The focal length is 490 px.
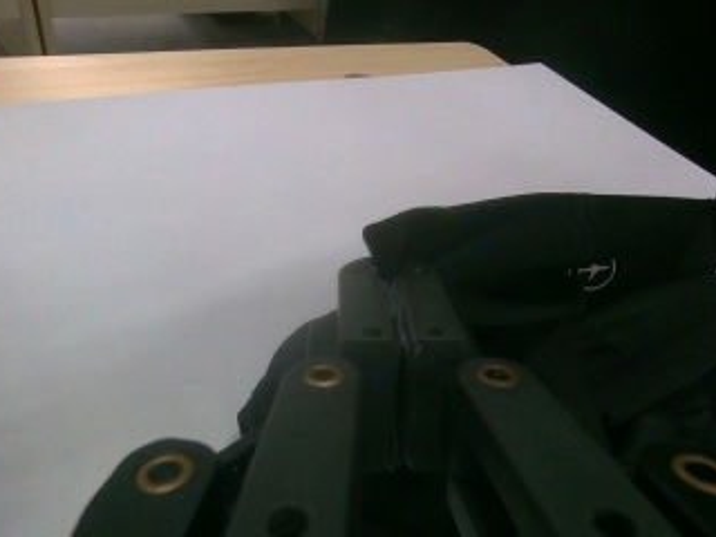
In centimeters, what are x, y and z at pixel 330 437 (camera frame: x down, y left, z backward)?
(2.1, 0.4, -6.1)

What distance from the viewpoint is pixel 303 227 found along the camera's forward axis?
10.99 inches

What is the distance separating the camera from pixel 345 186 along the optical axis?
31.7 centimetres

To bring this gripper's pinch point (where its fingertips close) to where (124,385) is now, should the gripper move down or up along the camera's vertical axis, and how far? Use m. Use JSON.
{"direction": "down", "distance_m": 0.039}

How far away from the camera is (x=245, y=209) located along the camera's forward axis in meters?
0.276

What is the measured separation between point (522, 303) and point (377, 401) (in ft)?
0.339

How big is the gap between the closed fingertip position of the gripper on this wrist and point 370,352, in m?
0.032

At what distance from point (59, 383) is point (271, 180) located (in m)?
0.167

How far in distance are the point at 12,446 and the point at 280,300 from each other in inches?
4.77

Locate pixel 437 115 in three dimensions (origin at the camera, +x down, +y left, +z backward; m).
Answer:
(-0.132, -0.068, -0.420)

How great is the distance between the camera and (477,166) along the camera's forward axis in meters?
0.380

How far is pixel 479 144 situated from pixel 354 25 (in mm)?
1184

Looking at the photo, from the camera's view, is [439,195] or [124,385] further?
[439,195]

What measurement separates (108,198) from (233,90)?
14.8 centimetres

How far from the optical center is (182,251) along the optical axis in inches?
9.54

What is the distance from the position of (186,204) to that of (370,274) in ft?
0.582

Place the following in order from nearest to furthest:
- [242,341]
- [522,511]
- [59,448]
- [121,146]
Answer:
[522,511] → [59,448] → [242,341] → [121,146]

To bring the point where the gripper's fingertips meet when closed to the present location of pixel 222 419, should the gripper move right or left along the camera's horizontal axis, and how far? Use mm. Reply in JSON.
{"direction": "left", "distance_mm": 58}

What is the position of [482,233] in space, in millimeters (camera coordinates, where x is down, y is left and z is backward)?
(-11, -40, -160)

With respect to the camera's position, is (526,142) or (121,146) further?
(526,142)

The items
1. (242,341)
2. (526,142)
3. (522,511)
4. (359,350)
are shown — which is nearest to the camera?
(522,511)

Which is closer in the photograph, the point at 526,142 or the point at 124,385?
the point at 124,385

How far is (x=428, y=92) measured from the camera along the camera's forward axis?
0.445m

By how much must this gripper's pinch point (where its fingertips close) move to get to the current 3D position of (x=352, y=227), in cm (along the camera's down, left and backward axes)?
(-3.2, 0.8, -17.7)

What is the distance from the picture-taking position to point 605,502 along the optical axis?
0.052 meters

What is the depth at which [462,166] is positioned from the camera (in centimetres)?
37.4

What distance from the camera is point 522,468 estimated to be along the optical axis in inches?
2.20
